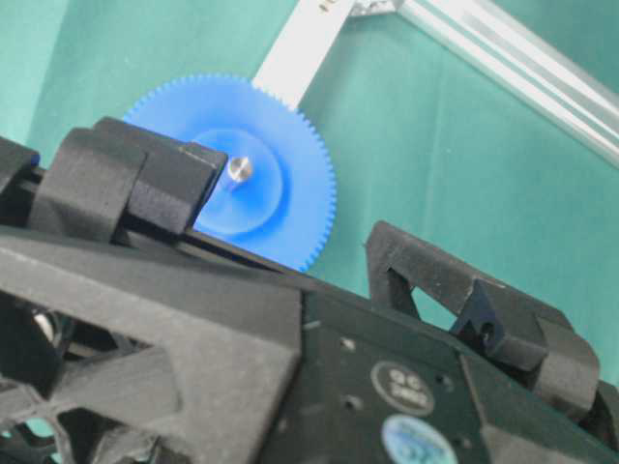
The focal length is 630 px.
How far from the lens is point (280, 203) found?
33.4 centimetres

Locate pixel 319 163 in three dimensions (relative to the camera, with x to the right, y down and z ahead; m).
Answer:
(0.008, -0.042, 0.340)

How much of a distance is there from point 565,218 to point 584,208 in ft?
0.067

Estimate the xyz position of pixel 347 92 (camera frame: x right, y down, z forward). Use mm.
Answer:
(27, -94, 397)

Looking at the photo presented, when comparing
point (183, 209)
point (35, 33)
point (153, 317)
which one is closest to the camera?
point (153, 317)

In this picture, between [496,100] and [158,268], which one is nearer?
[158,268]

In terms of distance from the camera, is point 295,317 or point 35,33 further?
point 35,33

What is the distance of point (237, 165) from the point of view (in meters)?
0.318

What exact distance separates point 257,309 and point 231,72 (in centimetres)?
30.0

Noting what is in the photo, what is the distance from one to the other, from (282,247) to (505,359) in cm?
20.7

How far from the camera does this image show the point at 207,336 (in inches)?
3.55

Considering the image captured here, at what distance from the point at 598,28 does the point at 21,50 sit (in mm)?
386

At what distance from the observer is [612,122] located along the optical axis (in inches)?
17.78

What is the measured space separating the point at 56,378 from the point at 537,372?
9.2 cm

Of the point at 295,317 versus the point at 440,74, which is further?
the point at 440,74

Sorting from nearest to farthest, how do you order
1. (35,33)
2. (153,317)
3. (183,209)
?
(153,317) < (183,209) < (35,33)

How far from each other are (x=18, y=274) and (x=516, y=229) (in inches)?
14.87

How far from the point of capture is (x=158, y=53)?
0.372 meters

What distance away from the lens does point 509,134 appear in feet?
1.410

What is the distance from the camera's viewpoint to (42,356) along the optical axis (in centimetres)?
10.1

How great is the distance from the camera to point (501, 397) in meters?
0.102

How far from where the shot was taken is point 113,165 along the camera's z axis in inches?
4.72

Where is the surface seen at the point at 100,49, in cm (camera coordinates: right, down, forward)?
(-12.1, -11.2, 36.9)
